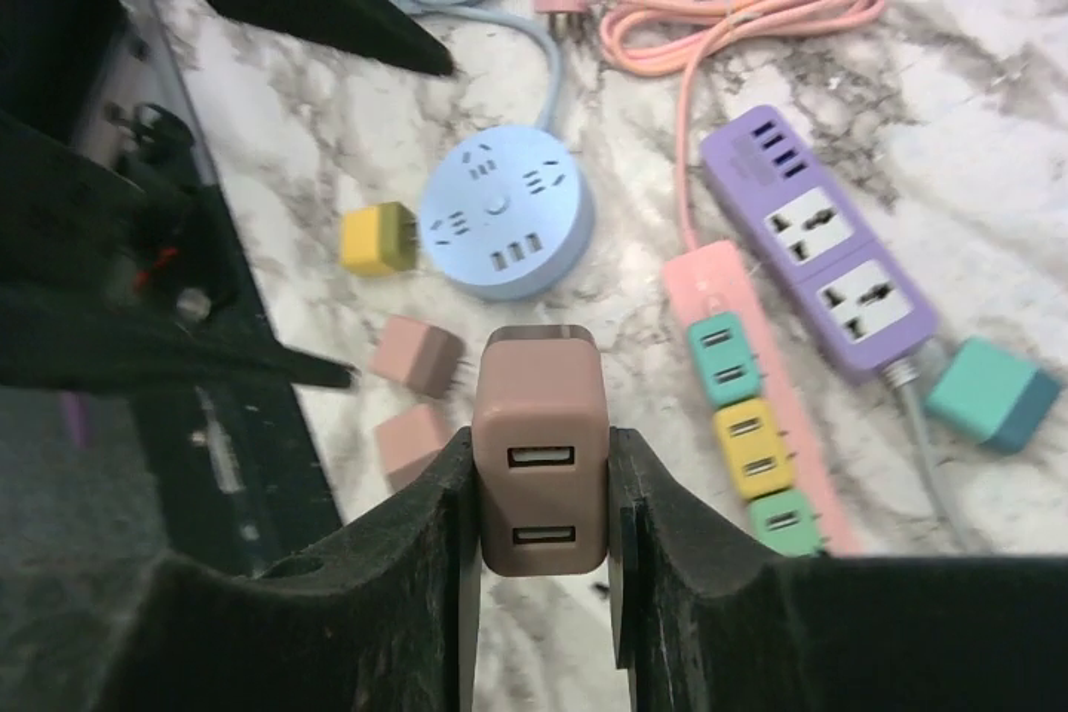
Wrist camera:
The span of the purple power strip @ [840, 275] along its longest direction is 16cm.
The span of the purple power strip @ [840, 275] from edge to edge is 5cm.
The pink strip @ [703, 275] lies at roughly 35cm from the camera.
